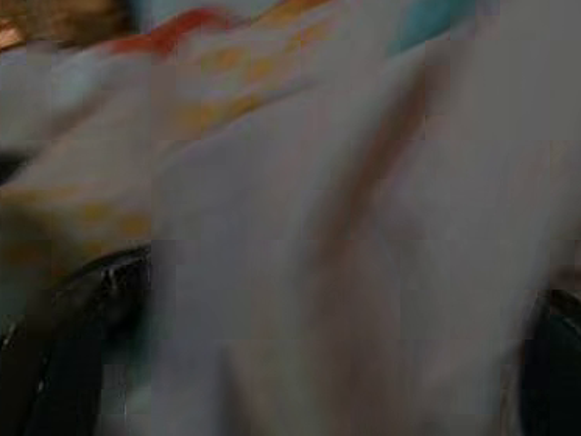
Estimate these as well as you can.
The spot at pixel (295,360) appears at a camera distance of 9.0 cm.
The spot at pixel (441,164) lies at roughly 10.0 cm from the camera.
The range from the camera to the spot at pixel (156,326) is 10.7 cm.
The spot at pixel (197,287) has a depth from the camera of 10.4 cm.
